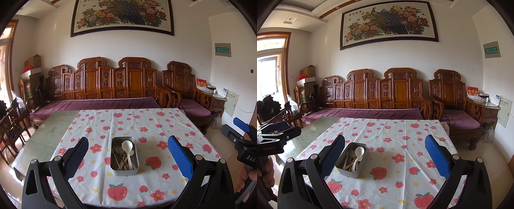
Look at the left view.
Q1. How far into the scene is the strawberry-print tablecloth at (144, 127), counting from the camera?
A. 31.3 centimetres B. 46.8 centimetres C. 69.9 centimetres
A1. C

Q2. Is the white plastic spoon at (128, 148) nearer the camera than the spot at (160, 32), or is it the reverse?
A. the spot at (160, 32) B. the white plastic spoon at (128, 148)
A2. B

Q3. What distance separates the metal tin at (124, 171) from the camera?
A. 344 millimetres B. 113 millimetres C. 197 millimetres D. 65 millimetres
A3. A

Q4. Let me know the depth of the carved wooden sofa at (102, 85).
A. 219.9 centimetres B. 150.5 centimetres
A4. B

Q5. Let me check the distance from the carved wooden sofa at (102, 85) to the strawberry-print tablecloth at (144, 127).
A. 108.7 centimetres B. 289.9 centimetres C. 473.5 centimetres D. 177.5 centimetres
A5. A

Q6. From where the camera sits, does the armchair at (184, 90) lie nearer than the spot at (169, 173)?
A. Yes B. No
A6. B

